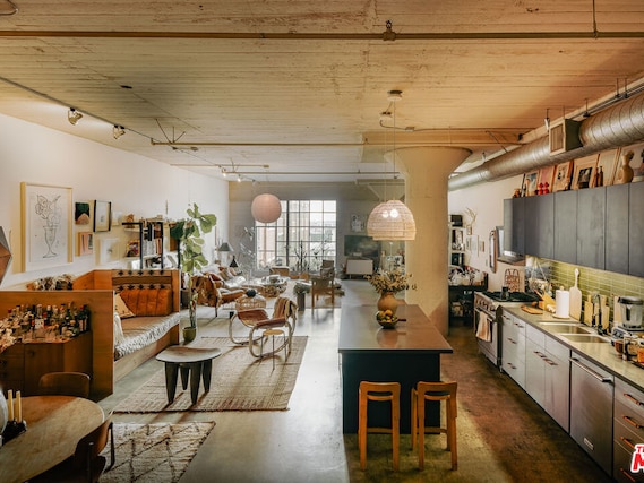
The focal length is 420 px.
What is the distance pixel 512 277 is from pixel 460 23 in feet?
17.7

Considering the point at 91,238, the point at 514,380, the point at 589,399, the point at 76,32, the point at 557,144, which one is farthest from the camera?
the point at 91,238

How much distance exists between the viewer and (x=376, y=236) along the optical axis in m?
5.19

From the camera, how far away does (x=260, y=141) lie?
689 centimetres

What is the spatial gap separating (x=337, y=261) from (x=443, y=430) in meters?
11.2

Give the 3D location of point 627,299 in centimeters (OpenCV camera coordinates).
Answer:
(290, 55, 395)

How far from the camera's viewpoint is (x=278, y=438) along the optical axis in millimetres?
4084

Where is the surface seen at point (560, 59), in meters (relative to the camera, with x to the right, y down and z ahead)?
(1.89, -1.44, 3.30)

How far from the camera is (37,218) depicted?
18.8 feet

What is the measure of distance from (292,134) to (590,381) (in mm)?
4758

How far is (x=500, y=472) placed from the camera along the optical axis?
11.5 ft

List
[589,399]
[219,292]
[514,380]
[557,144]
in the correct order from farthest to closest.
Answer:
[219,292], [514,380], [557,144], [589,399]

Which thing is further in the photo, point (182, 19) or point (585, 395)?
point (585, 395)

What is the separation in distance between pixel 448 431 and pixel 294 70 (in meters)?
3.41

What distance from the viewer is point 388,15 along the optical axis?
104 inches

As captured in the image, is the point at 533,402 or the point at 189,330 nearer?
the point at 533,402

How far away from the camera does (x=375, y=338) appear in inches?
170

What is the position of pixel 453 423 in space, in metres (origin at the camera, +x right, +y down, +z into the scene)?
(1.13, 1.57, 3.60)

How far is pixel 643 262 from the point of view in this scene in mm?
3434

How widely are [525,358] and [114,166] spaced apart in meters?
7.22

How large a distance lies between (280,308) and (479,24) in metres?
4.85

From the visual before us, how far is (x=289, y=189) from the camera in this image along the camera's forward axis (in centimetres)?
1456

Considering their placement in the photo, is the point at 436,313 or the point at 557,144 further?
the point at 436,313
